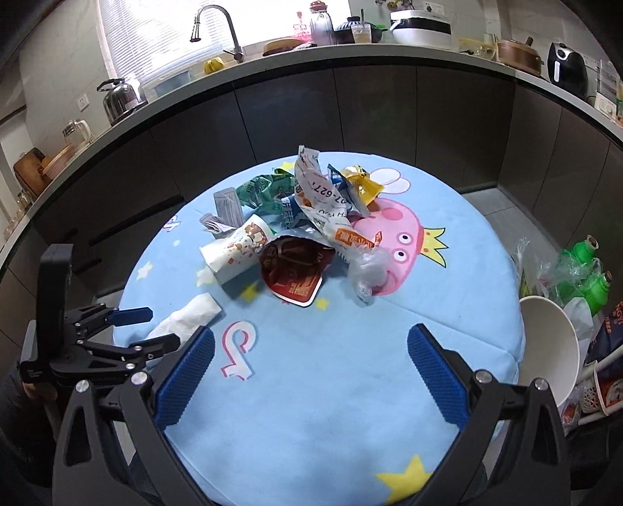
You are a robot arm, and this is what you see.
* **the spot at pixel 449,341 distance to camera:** 18.2 cm
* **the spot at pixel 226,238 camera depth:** 26.6 cm
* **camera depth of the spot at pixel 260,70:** 57.5 cm
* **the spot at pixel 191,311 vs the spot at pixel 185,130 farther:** the spot at pixel 185,130
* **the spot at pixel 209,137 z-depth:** 70.8 cm
